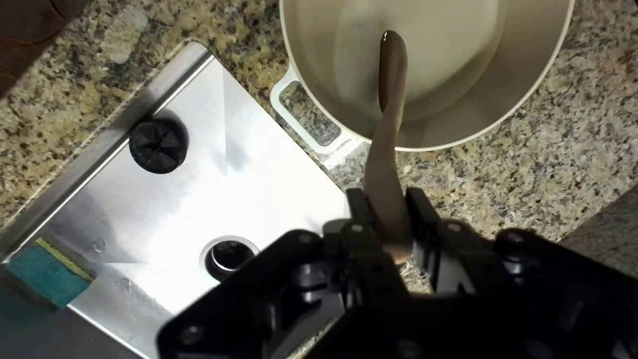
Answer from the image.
Measured across, the sponge near (50,272) comes to 11.2 centimetres.
distance from the steel sink near (199,164) to the sponge near (50,272) is roughly 31.1 centimetres
